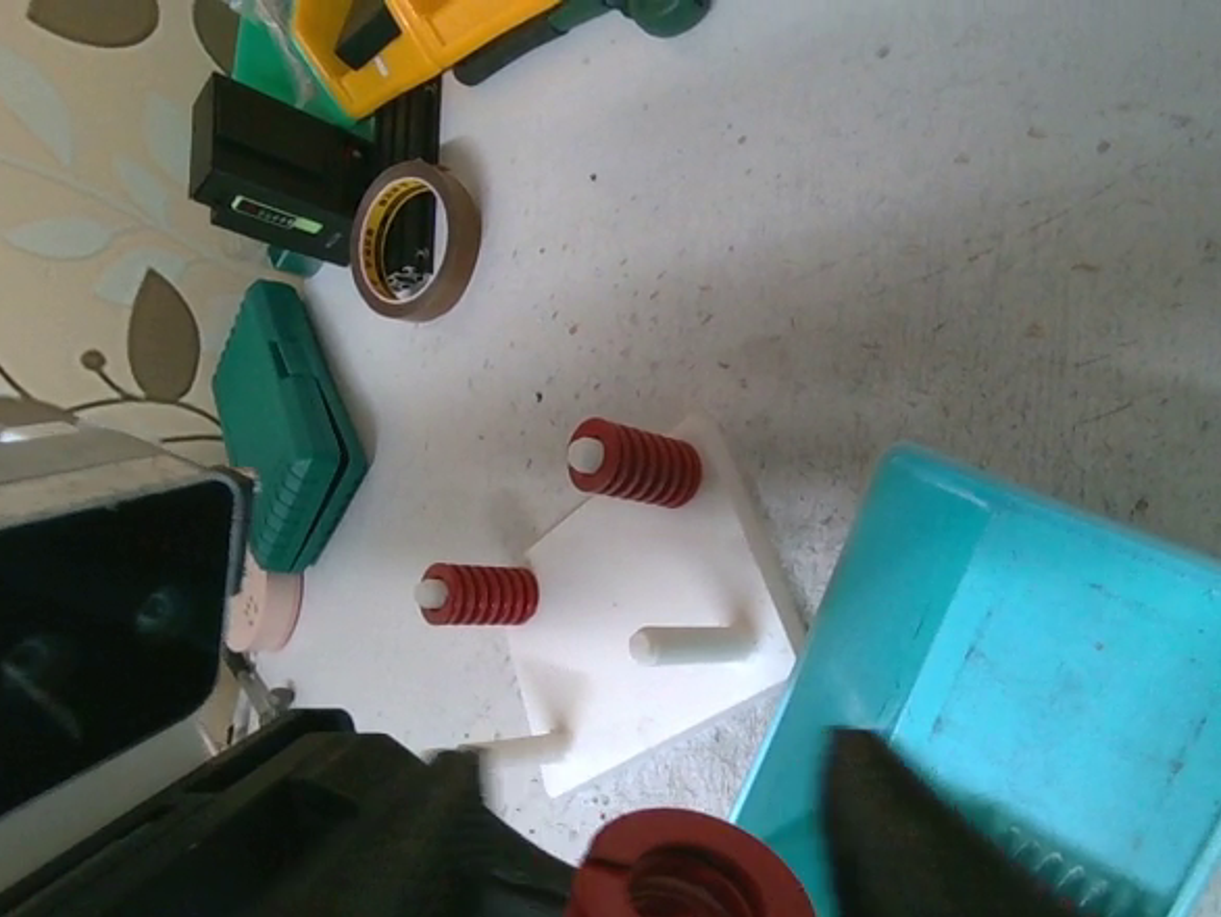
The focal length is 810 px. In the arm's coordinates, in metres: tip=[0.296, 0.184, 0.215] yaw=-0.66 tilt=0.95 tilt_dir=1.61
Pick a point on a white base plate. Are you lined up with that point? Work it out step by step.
White base plate: at (621, 567)
Going straight down, the gripper lands at: (1099, 706)
Error right in the image ~ -0.188 m
Error up in the image ~ 0.056 m
Image right, in the arm's axes = (cos(yaw), sin(yaw)) = (cos(-0.66), sin(-0.66)) = (0.790, -0.613)
Image up, in the arm's axes = (-sin(yaw), cos(yaw)) = (0.613, 0.790)
Move = error right * image right + error up * image up = -0.188 * (0.790, -0.613) + 0.056 * (0.613, 0.790) = (-0.114, 0.159) m
New position = tip + move = (0.296, 0.184) + (-0.114, 0.159) = (0.182, 0.343) m
Distance to move = sqrt((-0.114)**2 + 0.159**2) = 0.196 m
Lined up (within 0.02 m)? 0.196 >= 0.02, so no
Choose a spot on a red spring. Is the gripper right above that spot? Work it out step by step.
Red spring: at (644, 467)
Going straight down, the gripper lands at: (1099, 706)
Error right in the image ~ -0.142 m
Error up in the image ~ 0.088 m
Image right, in the arm's axes = (cos(yaw), sin(yaw)) = (cos(-0.66), sin(-0.66)) = (0.790, -0.613)
Image up, in the arm's axes = (-sin(yaw), cos(yaw)) = (0.613, 0.790)
Move = error right * image right + error up * image up = -0.142 * (0.790, -0.613) + 0.088 * (0.613, 0.790) = (-0.058, 0.157) m
New position = tip + move = (0.296, 0.184) + (-0.058, 0.157) = (0.238, 0.341) m
Distance to move = sqrt((-0.058)**2 + 0.157**2) = 0.167 m
Lined up (within 0.02 m)? 0.167 >= 0.02, so no
